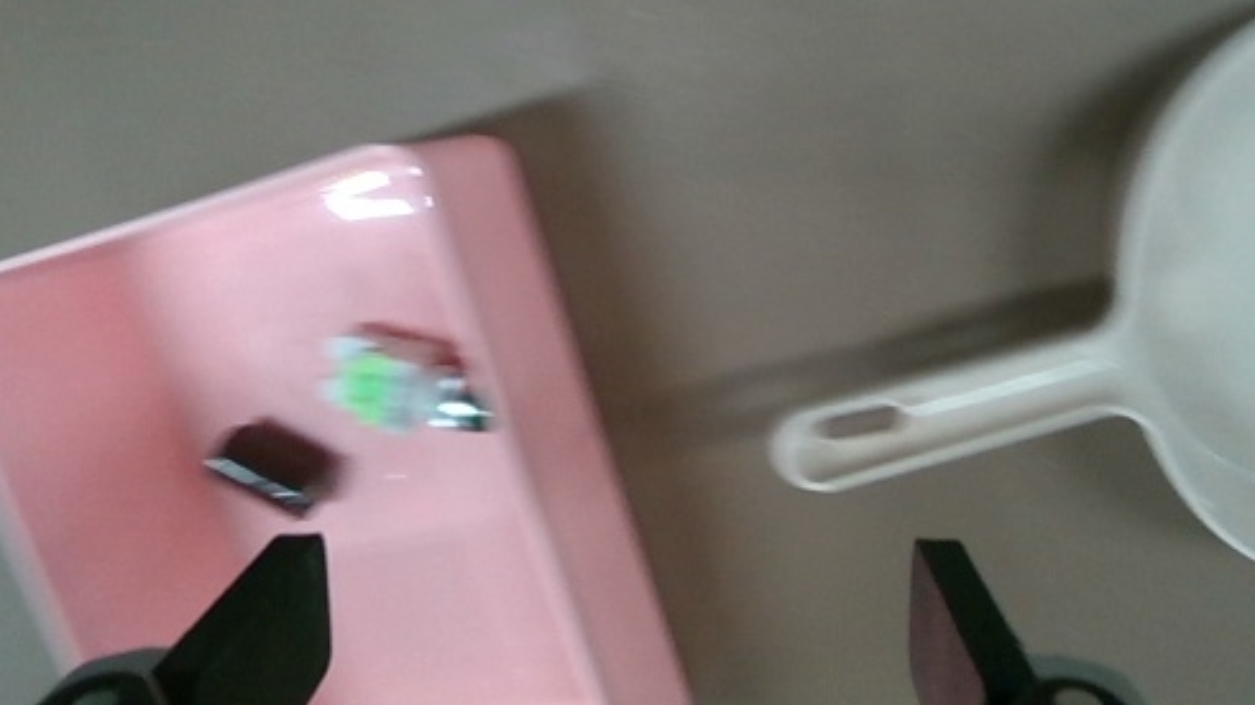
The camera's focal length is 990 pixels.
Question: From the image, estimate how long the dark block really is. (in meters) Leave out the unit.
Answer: 0.059

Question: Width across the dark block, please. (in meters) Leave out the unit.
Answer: 0.035

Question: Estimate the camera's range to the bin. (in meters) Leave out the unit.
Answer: 0.406

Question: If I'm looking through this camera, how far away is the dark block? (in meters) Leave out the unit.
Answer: 0.493

